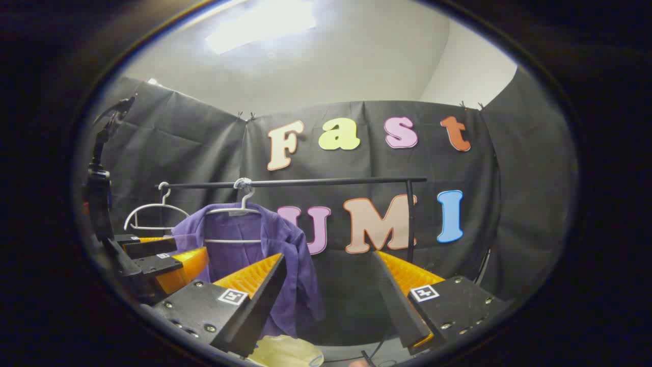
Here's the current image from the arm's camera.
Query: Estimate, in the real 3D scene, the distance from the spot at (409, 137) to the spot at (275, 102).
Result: Approximately 1311 mm
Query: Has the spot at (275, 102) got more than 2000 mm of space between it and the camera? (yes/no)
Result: No
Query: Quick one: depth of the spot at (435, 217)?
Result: Approximately 643 mm
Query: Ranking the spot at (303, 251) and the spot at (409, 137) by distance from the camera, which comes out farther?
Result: The spot at (409, 137)
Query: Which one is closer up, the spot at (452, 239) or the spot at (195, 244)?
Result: The spot at (195, 244)
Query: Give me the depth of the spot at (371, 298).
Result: Approximately 614 mm
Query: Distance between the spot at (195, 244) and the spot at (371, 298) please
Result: Approximately 796 mm
